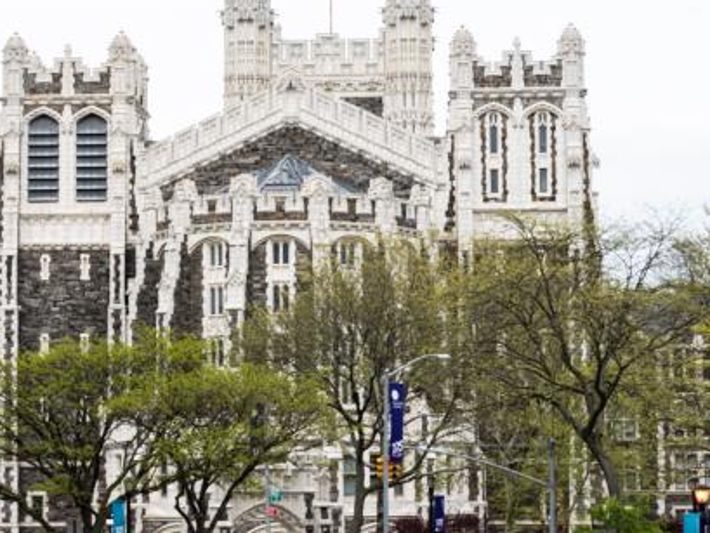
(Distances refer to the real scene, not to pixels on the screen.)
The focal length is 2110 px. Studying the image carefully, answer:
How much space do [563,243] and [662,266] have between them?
3.04 metres

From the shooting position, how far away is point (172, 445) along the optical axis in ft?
213

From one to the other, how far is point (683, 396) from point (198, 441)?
53.2 feet

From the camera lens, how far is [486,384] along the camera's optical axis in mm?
71833

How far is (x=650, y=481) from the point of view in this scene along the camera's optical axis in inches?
3096

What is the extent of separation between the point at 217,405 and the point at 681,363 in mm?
14756

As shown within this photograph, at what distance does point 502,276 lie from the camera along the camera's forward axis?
65.2m

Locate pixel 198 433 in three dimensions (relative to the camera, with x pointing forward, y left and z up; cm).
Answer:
(6637, 492, -525)

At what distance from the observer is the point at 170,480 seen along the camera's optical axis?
65480 millimetres

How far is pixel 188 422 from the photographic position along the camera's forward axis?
221 ft

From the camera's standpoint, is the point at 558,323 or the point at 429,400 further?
the point at 429,400

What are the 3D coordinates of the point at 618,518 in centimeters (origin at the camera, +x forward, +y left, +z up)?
(5474, -681, -650)

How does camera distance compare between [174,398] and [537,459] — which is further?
[537,459]

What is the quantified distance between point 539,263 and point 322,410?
1353cm

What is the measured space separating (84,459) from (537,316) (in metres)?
16.0

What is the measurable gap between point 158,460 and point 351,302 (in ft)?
41.8

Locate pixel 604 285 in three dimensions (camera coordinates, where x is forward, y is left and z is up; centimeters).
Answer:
(6376, -753, -57)

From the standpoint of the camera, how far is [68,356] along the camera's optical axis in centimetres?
6551

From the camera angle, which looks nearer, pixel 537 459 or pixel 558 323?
pixel 558 323

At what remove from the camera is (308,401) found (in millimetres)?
69443

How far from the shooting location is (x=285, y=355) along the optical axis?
78353 mm
